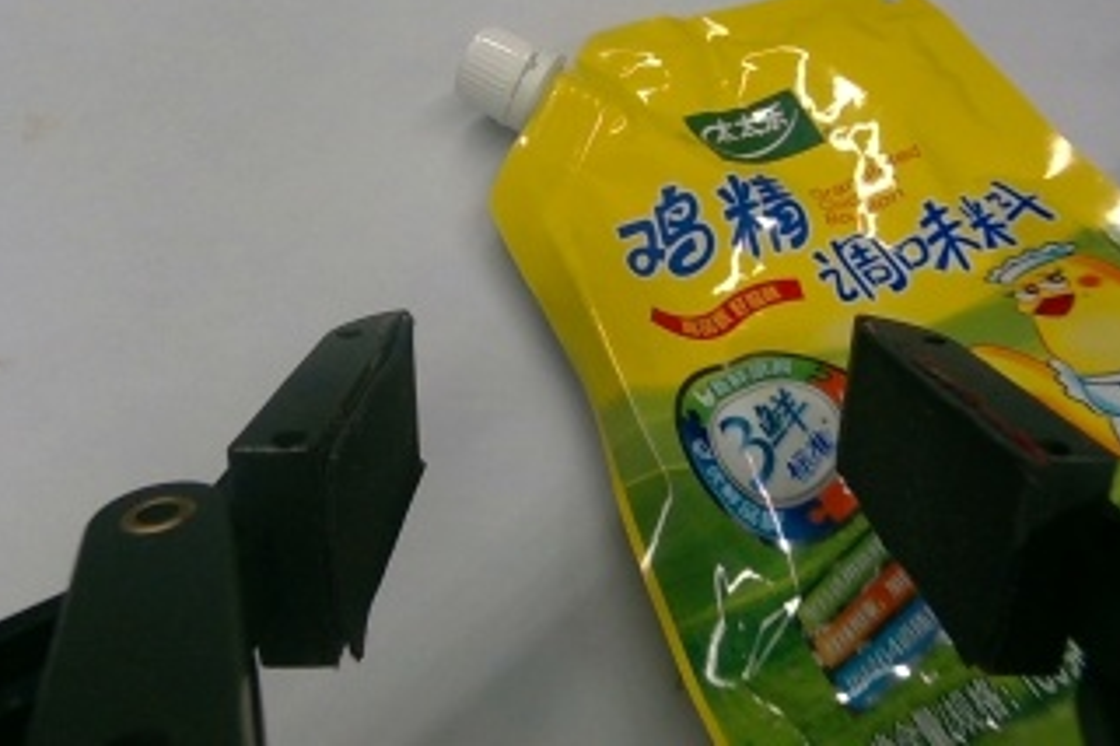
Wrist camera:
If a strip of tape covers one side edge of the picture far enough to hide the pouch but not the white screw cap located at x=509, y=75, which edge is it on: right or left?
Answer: right
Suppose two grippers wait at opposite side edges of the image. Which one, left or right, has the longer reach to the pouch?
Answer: left
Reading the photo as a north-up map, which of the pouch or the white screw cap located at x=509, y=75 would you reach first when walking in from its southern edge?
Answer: the pouch
